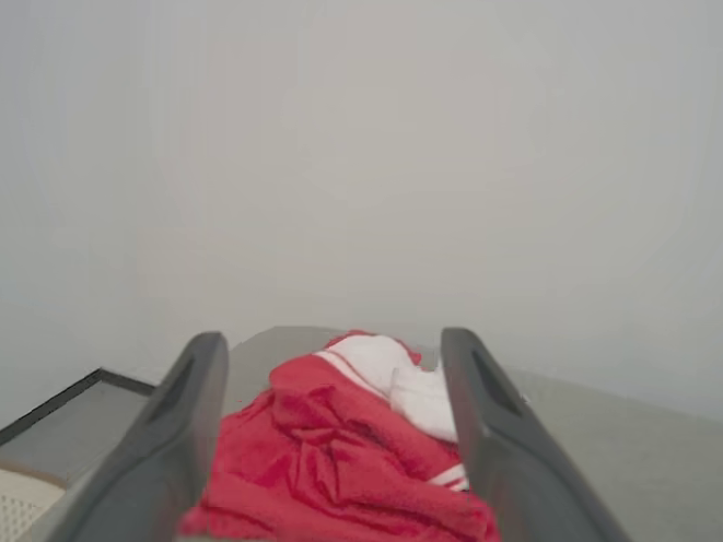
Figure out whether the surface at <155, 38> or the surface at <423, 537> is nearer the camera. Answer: The surface at <423, 537>
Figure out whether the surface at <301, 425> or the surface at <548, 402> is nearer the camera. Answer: The surface at <301, 425>
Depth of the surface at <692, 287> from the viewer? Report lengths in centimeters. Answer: Around 62.8 cm
